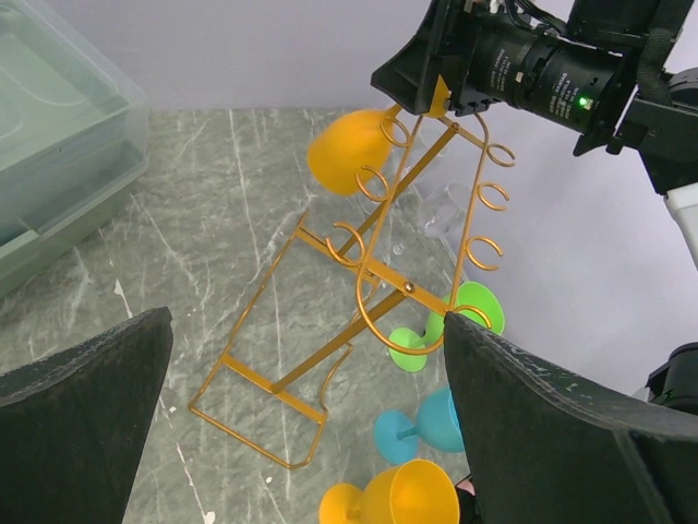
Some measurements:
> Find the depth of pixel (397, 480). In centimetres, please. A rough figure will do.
Close to 50 centimetres.
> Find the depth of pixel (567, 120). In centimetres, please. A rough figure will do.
Close to 36 centimetres.
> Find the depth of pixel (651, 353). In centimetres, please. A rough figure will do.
Close to 76 centimetres.
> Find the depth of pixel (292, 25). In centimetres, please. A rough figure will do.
Close to 73 centimetres.
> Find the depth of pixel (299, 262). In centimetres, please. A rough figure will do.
Close to 73 centimetres.
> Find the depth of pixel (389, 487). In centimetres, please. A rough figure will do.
Close to 46 centimetres.
